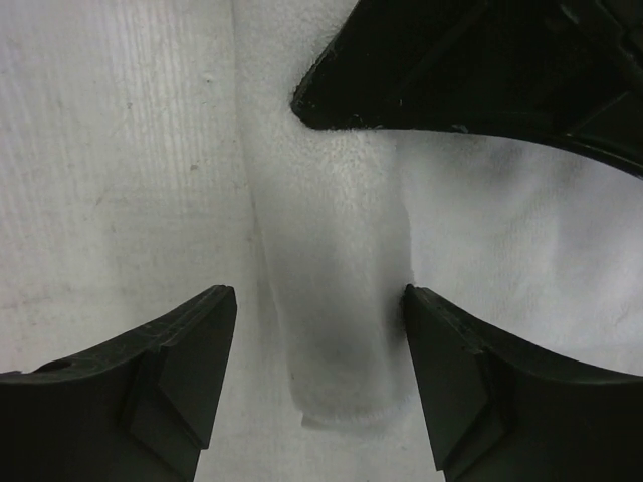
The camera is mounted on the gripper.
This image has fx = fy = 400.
The nearer to the camera, of pixel (390, 74) and pixel (393, 244), is pixel (390, 74).
The nearer to the camera, of pixel (332, 176) and pixel (454, 411), is pixel (454, 411).
The nearer to the camera, of pixel (402, 83) and pixel (515, 290), is pixel (402, 83).
